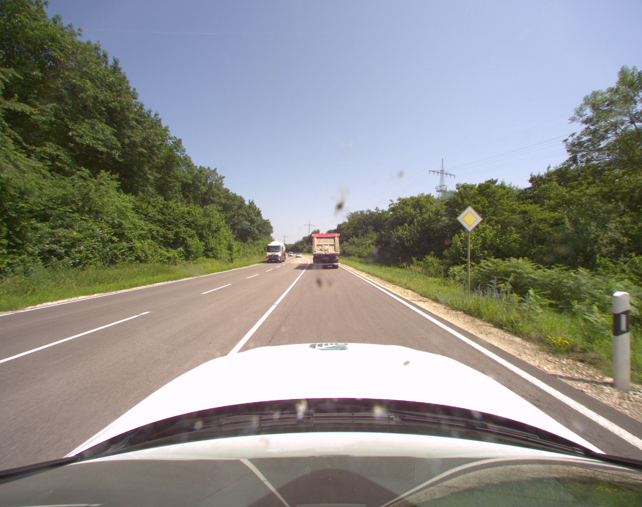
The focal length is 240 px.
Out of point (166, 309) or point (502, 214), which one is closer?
point (166, 309)

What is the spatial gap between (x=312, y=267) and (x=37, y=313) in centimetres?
2025

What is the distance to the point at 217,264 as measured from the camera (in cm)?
2833

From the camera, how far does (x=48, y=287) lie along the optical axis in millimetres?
10109

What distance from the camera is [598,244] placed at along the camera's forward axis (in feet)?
29.1

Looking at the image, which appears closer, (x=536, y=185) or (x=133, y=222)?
(x=133, y=222)

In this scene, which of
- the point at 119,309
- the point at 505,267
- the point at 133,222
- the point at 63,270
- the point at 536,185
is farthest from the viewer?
the point at 536,185

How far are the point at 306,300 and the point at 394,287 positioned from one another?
5.04 m

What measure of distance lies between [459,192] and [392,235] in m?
8.16

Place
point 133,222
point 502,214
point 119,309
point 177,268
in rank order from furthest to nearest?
point 502,214 → point 177,268 → point 133,222 → point 119,309

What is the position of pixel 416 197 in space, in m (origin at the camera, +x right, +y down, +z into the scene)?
(10.64, -6.25, 28.03)

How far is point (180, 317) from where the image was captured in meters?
5.88

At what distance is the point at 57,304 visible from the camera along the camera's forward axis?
7821 mm

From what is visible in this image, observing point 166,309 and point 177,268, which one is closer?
point 166,309

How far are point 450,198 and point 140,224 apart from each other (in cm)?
2726

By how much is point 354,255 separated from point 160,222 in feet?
112

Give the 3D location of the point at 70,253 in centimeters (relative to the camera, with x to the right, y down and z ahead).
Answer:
(-1430, 9, 1347)

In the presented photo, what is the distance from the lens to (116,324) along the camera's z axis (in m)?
5.32

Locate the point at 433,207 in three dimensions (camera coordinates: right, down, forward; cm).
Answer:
(1247, -513, 2787)

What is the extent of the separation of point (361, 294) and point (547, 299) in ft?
16.4

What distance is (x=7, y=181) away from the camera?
1019 centimetres

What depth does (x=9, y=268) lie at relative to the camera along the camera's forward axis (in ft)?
35.0

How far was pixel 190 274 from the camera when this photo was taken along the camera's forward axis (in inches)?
708
